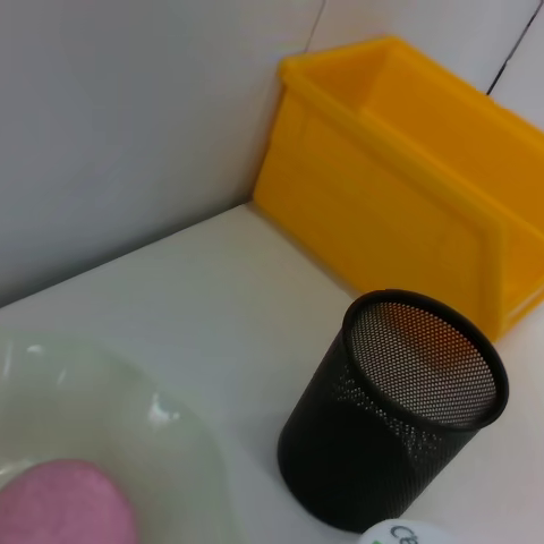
> Is the horizontal gap from the pen holder at x=388, y=443 to the right edge bigger than half the image width?
No
> Sharing only one half of the picture, right or left, which half would mostly show the pen holder at x=388, y=443?
Right
